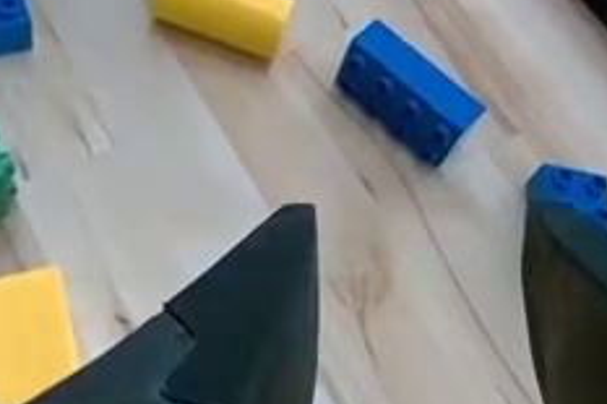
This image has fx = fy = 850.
### What's the physical length of the blue block at (389, 79)?
(A) 37 millimeters
(B) 62 millimeters
B

### Planning a pinch grasp on the blue block at (389, 79): how wide is it?
(A) 35 millimeters
(B) 74 millimeters
(C) 155 millimeters
(D) 17 millimeters
A

### Report the point-to-point distance between the yellow block at (214, 3) and the blue block at (389, 79).
(A) 123 millimeters
(B) 84 millimeters
B

